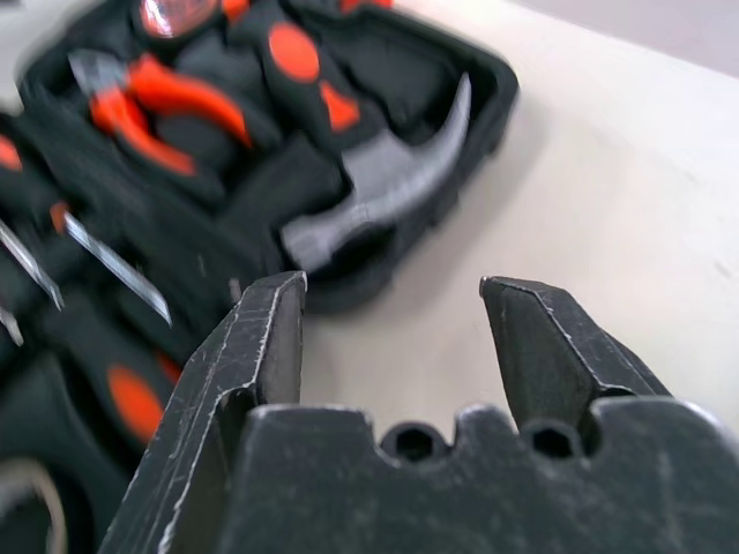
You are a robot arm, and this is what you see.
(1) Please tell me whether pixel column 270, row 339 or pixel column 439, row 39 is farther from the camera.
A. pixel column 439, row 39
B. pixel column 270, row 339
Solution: A
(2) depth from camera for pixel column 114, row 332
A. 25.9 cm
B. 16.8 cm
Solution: B
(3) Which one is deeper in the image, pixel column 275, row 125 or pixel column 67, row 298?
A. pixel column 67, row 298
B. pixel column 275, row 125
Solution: B
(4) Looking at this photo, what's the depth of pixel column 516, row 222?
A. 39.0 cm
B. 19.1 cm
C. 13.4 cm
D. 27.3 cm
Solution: B
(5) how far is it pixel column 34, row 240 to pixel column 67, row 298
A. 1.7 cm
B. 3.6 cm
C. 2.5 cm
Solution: B
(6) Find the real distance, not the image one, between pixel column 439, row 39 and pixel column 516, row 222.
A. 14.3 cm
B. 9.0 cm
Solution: B
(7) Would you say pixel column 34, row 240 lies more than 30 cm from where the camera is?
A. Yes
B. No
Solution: B
